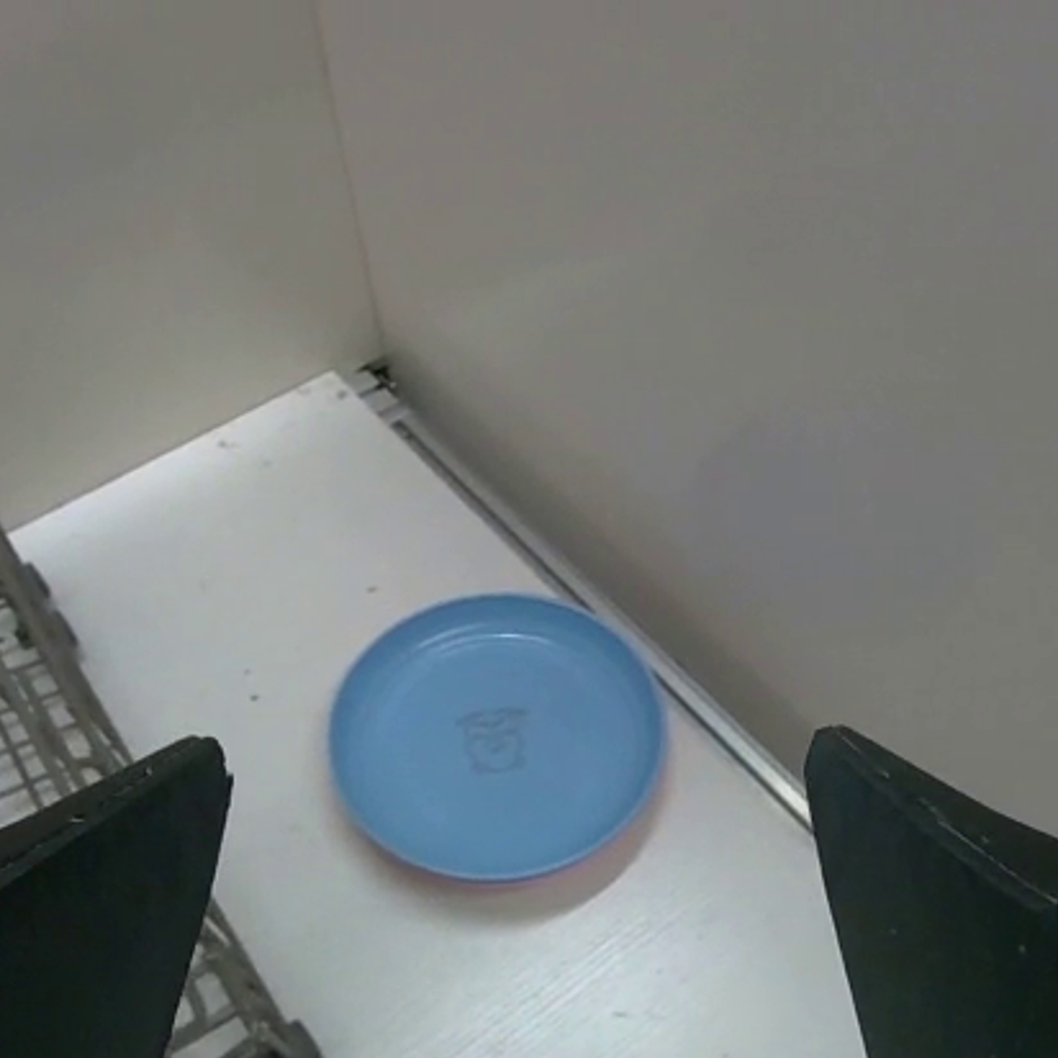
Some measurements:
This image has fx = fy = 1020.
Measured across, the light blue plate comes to 19.5 cm.
